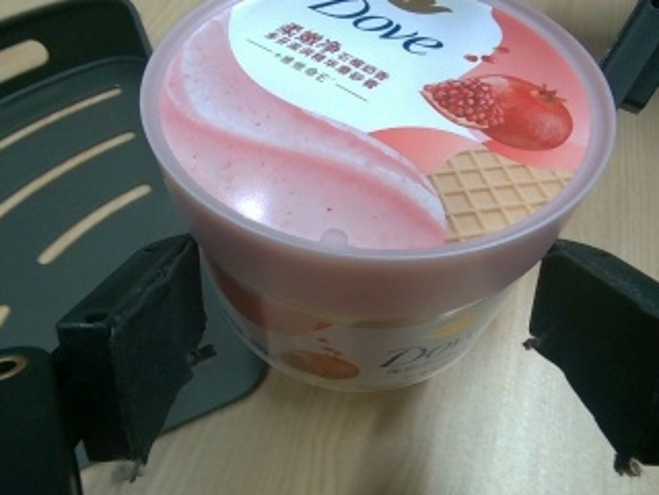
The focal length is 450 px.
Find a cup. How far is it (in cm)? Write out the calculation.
Location: (379, 133)
Opposite edges: (171, 194), (585, 194)
Apparent size = 585 - 171 = 414 px
Physical size ~ 6.6 cm
Distance from the camera = focal length * physical size / apparent size = 450 * 6.6 / 414 = 7.2 cm
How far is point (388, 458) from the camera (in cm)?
14.4
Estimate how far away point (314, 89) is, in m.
0.081
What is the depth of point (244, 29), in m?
0.091
